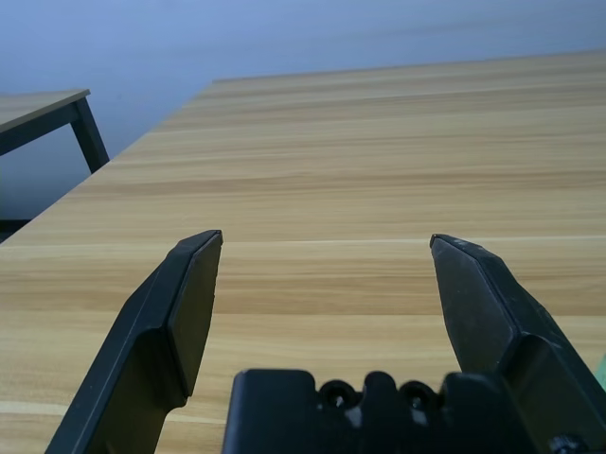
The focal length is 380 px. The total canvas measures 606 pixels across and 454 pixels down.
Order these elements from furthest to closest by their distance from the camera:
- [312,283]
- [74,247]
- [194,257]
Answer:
[74,247] → [312,283] → [194,257]

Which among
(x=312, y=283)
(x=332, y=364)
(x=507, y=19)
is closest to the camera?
(x=332, y=364)

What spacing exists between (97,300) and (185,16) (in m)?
1.002

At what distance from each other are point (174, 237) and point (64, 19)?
118.8 cm

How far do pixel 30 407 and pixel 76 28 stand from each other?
1.299 metres

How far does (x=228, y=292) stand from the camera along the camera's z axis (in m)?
0.284

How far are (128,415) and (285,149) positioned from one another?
0.492 metres

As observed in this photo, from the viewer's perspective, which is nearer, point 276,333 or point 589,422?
point 589,422

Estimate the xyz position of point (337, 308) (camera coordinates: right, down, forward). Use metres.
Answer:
(0.026, 0.055, 0.260)

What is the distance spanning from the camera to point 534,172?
1.329 ft

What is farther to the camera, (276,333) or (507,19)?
(507,19)

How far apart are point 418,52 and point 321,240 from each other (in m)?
0.759

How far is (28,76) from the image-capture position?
4.156ft

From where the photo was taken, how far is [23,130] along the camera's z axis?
0.810m

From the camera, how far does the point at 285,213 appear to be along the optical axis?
1.249 ft

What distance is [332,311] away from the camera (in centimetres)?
25.7

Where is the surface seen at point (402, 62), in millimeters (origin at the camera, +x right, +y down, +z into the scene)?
(254, -415, 910)

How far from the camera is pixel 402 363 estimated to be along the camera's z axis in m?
0.217

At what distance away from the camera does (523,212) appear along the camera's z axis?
340 mm

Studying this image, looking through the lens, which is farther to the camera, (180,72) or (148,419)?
(180,72)

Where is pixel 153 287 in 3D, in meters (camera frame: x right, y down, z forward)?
(-0.034, 0.013, 0.086)

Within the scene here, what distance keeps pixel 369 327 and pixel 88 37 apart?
1327 millimetres

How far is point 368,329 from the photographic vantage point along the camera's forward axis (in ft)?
0.789
